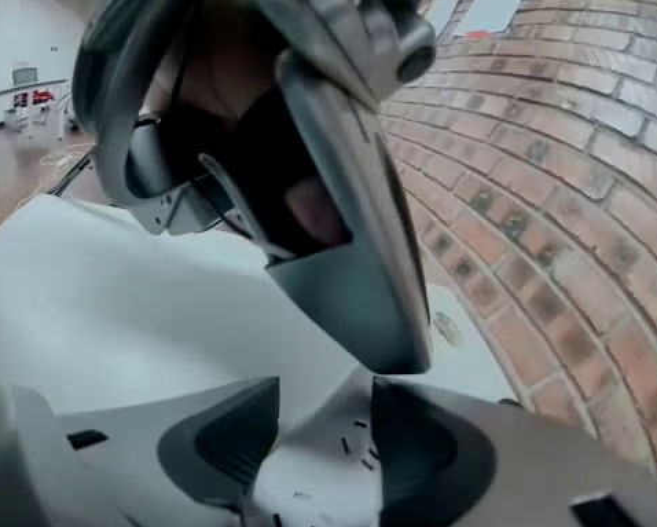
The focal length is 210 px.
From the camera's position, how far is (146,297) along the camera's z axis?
0.357 feet

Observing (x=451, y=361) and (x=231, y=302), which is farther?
(x=451, y=361)

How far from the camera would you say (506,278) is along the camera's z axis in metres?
0.27

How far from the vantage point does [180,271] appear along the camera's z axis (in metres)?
0.14

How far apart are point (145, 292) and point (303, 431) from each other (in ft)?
0.44

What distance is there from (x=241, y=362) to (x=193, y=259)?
0.10 meters

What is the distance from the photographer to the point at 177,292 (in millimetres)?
124

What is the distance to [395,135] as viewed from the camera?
23.78 inches

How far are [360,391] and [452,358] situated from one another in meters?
0.14

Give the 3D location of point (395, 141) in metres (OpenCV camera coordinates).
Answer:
(0.214, -0.393, 0.600)

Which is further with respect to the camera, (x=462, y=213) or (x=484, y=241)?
(x=462, y=213)

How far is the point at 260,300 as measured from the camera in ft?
0.51

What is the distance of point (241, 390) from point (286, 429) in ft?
0.18

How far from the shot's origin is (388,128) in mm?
646

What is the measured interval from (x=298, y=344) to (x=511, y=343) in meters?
0.31

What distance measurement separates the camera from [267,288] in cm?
16.8

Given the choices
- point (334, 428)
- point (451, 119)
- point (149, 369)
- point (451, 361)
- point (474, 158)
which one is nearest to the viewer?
point (149, 369)

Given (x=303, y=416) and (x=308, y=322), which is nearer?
(x=303, y=416)

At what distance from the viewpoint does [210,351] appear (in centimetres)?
10.8

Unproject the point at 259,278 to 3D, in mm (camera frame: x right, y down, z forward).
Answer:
(-59, 13, 171)

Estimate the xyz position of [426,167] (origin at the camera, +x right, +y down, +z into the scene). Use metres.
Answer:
(0.243, -0.239, 0.465)

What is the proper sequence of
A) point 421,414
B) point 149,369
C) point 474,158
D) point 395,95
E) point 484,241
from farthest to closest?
point 395,95 → point 474,158 → point 484,241 → point 149,369 → point 421,414

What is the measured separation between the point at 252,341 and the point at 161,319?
0.06 meters
